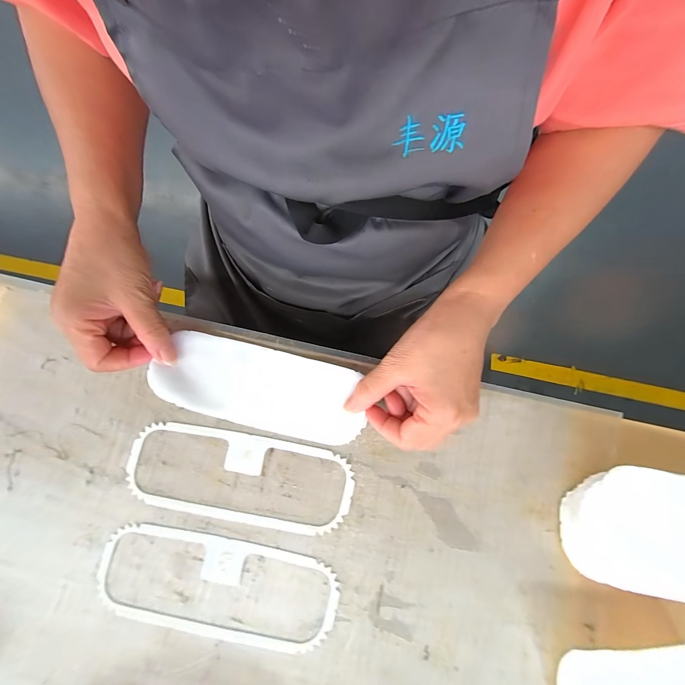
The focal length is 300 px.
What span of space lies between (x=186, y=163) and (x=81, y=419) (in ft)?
0.84

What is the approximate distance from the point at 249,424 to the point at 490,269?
0.24 m

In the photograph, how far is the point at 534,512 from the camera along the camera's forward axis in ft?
0.83

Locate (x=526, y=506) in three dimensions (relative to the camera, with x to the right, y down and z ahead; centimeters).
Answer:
(15.8, 14.1, 25.3)

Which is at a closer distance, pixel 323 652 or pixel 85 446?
pixel 323 652

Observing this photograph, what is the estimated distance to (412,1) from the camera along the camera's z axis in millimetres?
124

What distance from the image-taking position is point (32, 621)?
232 mm

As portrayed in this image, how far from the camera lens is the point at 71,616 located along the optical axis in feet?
0.76

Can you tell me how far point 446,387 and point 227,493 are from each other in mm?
203

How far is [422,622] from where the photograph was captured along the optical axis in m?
0.24

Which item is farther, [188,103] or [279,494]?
[279,494]

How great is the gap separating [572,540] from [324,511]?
206mm

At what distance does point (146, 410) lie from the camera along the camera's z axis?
26.6 centimetres

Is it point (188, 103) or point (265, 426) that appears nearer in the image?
point (188, 103)

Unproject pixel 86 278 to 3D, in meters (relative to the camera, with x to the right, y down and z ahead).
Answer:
(-0.190, -0.047, 0.219)

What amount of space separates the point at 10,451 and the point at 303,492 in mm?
259

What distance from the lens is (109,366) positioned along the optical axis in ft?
0.78

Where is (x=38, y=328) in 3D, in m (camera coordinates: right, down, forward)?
(-0.290, -0.013, 0.281)

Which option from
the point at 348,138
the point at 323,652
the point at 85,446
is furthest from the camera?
the point at 85,446

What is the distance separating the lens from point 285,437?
0.27 m

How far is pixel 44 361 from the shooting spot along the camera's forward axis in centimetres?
27.2

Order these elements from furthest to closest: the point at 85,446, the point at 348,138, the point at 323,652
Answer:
the point at 85,446, the point at 323,652, the point at 348,138

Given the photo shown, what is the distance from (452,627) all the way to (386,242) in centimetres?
32.6
